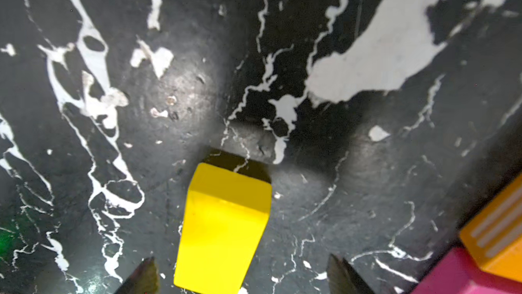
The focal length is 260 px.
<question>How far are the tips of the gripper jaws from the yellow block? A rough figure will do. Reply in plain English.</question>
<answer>15 mm, roughly.</answer>
